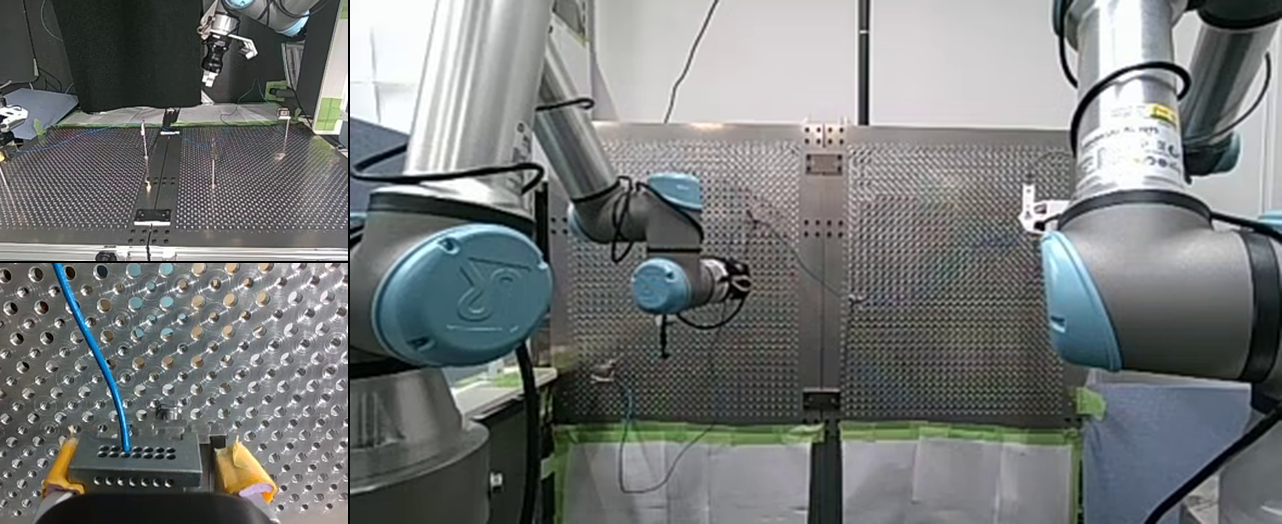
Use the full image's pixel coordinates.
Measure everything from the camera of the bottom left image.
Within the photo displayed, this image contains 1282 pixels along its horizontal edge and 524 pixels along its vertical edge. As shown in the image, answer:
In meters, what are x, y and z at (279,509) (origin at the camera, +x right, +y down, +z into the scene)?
(0.088, 0.098, 0.311)

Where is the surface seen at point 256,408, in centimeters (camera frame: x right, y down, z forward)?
(6.0, 1.1, 26.9)

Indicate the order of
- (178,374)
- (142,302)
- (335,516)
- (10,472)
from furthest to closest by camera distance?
(335,516) > (10,472) > (178,374) > (142,302)

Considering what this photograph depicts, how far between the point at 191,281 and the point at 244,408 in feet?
0.319

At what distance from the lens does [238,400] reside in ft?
0.881

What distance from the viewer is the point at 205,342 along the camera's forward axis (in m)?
0.247

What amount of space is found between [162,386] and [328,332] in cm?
11.4

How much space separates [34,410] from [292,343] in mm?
187

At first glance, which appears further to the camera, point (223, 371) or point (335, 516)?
point (335, 516)

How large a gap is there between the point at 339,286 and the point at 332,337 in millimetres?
32

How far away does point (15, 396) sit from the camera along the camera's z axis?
25.7 cm

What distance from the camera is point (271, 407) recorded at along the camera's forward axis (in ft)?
0.883

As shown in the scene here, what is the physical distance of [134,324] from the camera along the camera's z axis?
239 millimetres

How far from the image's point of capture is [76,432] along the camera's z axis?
272 millimetres

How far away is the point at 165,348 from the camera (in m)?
0.247

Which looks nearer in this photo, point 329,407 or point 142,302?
point 142,302

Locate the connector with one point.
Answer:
[137, 461]

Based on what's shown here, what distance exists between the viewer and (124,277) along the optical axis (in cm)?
22.7
